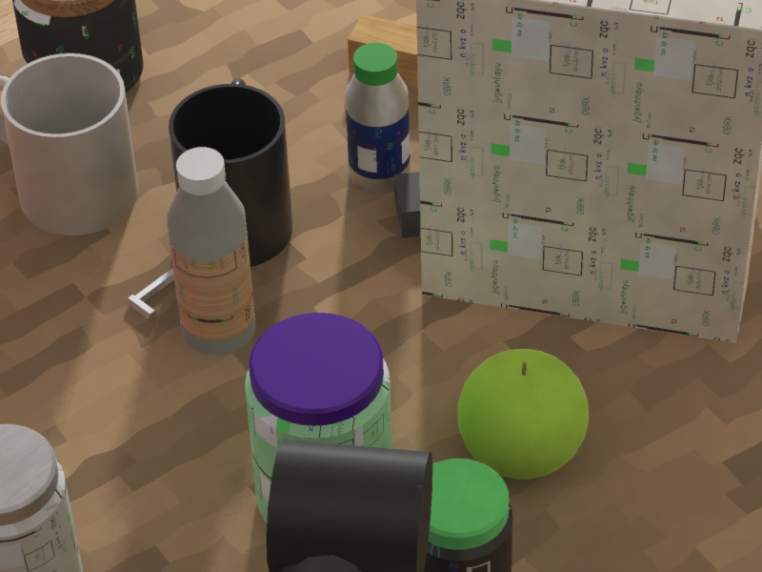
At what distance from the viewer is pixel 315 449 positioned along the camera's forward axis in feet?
3.67

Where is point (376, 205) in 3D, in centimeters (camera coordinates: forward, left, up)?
(169.1, 0.3, 5.7)

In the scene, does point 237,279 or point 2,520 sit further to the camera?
point 237,279

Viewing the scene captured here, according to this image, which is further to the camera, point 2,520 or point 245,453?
point 245,453

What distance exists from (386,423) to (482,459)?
0.09 meters

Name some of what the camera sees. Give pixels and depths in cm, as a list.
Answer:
- mug (238,134): 166.2 cm
- jar (469,519): 135.1 cm

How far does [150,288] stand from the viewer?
5.354 feet

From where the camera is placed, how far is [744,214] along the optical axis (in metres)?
1.50

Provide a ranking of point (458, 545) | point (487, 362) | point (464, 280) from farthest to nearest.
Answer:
1. point (464, 280)
2. point (487, 362)
3. point (458, 545)

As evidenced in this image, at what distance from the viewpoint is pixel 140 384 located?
62.30 inches

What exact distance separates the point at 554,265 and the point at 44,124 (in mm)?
389

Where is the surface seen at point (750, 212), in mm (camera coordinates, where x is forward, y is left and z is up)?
(1503, -232, 46)

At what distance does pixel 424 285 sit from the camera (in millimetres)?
1623

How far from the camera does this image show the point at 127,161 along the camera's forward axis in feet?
5.46

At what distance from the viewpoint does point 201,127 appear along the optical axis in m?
1.65

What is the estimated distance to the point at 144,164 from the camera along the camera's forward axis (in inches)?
67.95

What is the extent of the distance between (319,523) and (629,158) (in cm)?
47.5

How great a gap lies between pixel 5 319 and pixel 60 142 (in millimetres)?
127
